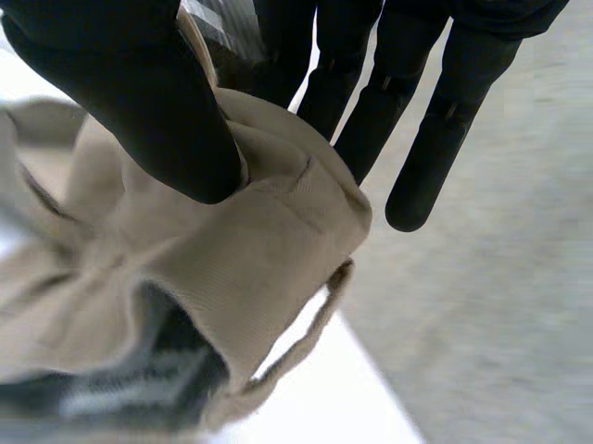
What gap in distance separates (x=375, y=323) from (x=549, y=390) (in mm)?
249

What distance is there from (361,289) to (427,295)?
11.9cm

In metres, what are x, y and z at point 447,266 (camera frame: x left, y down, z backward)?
(-0.239, 0.074, -0.562)

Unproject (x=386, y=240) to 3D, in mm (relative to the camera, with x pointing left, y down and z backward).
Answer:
(-165, 37, -644)

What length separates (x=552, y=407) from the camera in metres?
0.446

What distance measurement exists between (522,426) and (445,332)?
0.142 meters

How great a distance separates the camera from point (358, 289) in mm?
658

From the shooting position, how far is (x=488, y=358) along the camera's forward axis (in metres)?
0.502

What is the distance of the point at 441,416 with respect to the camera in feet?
1.730

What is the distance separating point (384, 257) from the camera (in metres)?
0.639

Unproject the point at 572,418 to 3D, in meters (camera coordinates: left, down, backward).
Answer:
(-0.332, 0.238, -0.431)

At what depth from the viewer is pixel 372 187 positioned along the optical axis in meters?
0.688

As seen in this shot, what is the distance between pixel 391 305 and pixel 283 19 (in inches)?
21.85

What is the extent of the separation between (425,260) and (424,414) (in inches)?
9.14

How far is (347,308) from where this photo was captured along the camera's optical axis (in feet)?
2.165

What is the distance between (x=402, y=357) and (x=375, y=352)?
4.6 cm

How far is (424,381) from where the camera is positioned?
55.1 cm

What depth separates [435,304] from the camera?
0.565m
